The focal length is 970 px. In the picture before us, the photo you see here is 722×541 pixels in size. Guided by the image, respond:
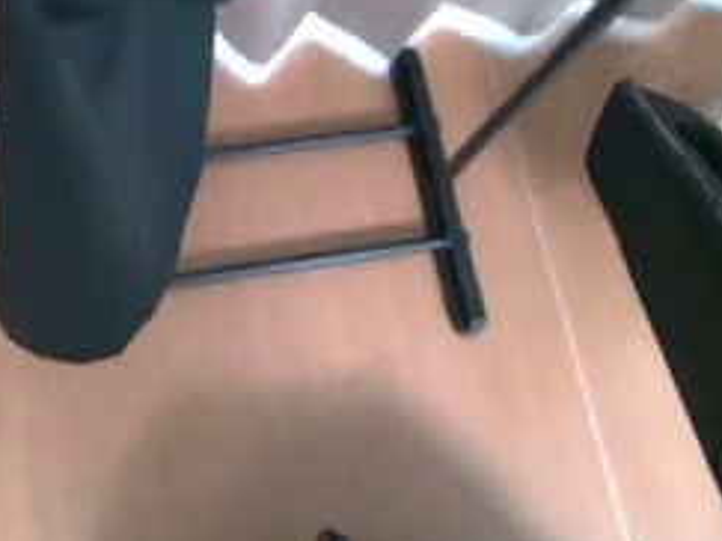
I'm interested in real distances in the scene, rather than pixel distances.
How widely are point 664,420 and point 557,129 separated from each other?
0.427 metres

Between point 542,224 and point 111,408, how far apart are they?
2.151ft

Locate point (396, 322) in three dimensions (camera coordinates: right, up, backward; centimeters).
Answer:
(4.1, -6.7, -136.5)

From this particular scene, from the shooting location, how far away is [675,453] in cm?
141.3

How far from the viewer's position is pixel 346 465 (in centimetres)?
130.0

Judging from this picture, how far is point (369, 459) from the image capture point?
1310 mm

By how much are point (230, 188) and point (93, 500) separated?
17.87 inches

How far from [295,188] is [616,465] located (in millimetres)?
555

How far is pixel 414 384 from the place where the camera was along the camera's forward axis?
135.0cm

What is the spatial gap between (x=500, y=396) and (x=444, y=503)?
0.530ft

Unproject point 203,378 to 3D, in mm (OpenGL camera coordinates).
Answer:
(-209, -141, -1281)

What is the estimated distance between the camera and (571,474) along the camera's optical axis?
137.2 centimetres

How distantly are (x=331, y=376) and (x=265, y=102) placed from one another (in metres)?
0.400

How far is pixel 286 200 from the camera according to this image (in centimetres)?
136.9

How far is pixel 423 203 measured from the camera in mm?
1413

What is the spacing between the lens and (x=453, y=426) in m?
1.348

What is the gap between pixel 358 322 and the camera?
4.434 ft

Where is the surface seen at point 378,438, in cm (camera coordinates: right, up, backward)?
(1.5, -21.4, -132.0)
